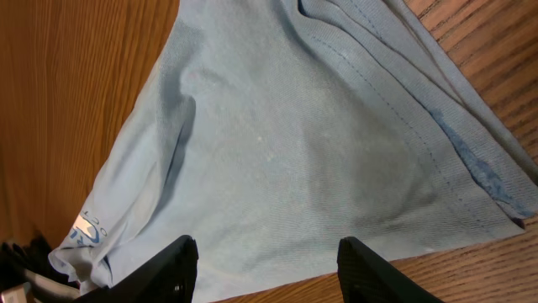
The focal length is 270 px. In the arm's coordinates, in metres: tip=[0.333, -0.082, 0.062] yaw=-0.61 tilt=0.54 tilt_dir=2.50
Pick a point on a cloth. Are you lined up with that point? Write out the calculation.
Cloth: pixel (313, 134)
Spot straight below the gripper: (334, 169)
Error right in the picture ≈ -0.014 m
Error up in the picture ≈ 0.018 m
Picture right, in the arm's axes = (cos(yaw), sin(yaw)) = (cos(-0.61), sin(-0.61)) = (0.820, -0.573)
Picture up, in the arm's axes = (-sin(yaw), cos(yaw)) = (0.573, 0.820)
Move = error right × picture right + error up × picture up = -0.014 × (0.820, -0.573) + 0.018 × (0.573, 0.820) = (-0.001, 0.023) m
Target = tip + move = (0.333, -0.082) + (-0.001, 0.023) = (0.332, -0.059) m
Distance to move = √((-0.001)² + 0.023²) = 0.023 m
Lined up (within 0.02 m)? 0.023 ≥ 0.02, so no
